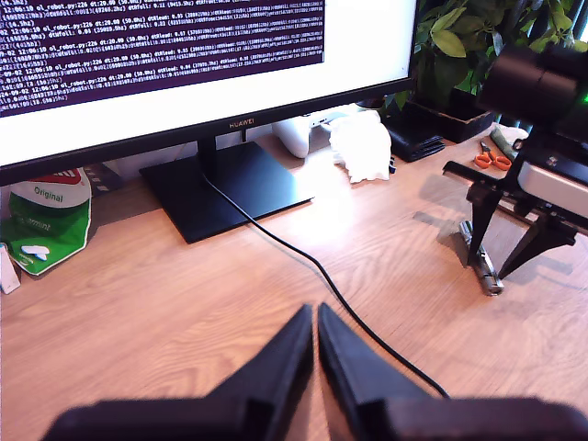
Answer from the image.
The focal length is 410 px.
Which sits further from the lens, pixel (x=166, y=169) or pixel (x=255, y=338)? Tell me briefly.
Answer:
Pixel (x=166, y=169) is more distant.
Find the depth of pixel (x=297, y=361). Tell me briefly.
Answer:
The depth is 0.095 meters.
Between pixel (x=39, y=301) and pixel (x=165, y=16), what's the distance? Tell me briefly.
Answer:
That's roughly 0.305 meters.
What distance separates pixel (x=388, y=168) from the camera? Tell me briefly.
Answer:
0.639 meters.
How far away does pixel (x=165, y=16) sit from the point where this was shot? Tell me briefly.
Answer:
The camera is 0.391 meters from pixel (x=165, y=16).
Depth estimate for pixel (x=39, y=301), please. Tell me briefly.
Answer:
It's about 0.417 meters away.
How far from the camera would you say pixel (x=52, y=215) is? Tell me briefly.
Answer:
It's 0.492 meters away.
